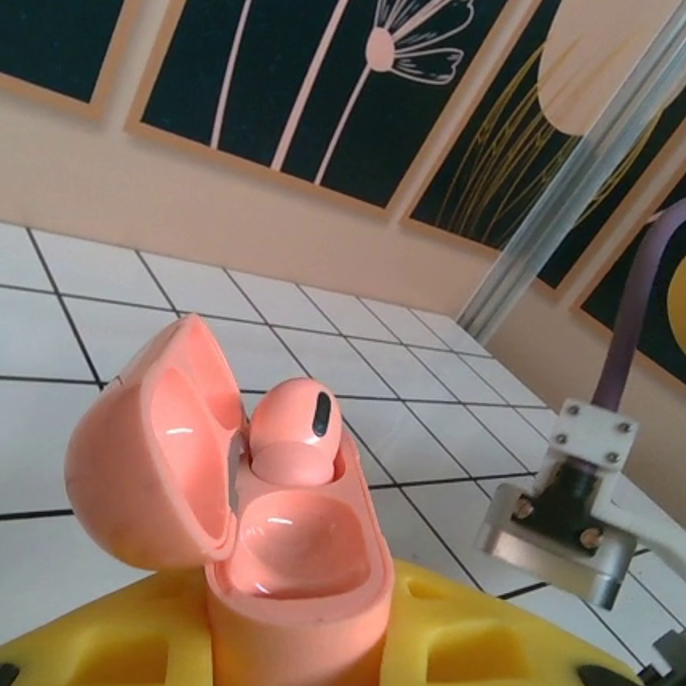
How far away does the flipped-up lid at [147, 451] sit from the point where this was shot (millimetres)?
62 mm

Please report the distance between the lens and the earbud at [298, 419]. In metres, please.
0.096 m

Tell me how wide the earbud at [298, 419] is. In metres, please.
0.015 m

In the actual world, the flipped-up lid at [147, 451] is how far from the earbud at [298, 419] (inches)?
1.5 in

